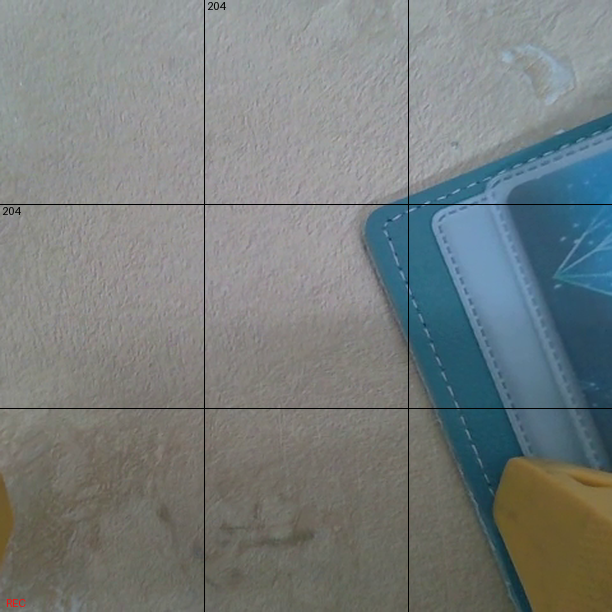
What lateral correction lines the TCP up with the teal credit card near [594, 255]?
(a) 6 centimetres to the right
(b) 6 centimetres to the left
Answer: a
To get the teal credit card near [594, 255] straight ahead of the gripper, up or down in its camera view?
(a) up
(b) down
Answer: a
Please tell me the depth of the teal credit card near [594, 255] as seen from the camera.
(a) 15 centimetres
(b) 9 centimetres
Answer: b
